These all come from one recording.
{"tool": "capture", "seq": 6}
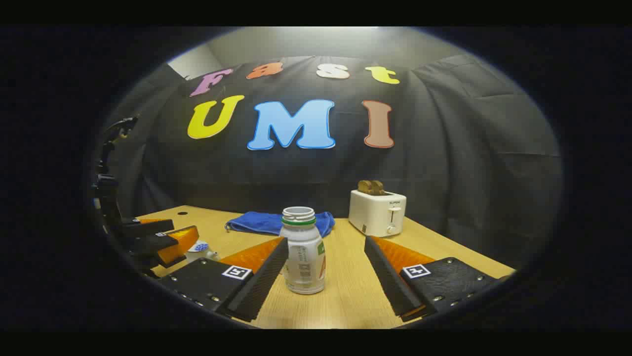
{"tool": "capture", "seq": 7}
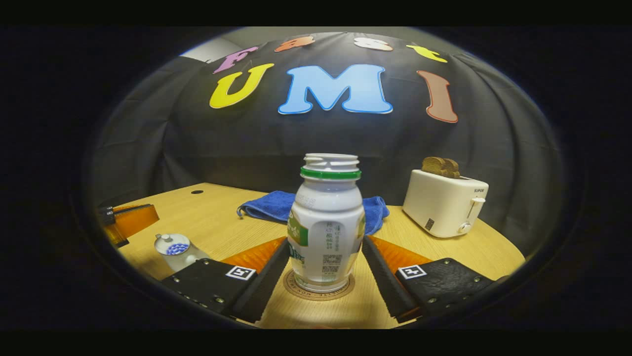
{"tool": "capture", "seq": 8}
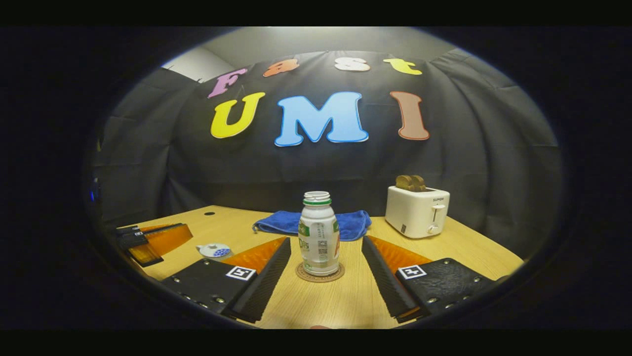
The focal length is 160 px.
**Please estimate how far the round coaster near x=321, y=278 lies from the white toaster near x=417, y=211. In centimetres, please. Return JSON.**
{"answer_cm": 28.3}

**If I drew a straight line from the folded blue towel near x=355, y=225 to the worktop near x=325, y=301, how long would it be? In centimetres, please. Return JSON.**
{"answer_cm": 31.3}

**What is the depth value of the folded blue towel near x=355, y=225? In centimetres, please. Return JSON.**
{"answer_cm": 46.8}

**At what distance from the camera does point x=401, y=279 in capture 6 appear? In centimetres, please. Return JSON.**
{"answer_cm": 6.8}

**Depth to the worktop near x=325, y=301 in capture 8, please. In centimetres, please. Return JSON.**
{"answer_cm": 18.3}

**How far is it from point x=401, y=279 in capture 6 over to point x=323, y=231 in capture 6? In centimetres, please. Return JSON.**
{"answer_cm": 41.8}

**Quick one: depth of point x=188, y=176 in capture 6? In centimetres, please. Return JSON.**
{"answer_cm": 64.4}

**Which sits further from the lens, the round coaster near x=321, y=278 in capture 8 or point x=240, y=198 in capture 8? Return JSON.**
{"answer": "point x=240, y=198 in capture 8"}

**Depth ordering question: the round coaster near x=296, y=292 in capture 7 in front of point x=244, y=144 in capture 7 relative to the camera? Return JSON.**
{"answer": true}

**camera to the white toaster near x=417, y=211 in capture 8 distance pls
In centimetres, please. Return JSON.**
{"answer_cm": 33.5}

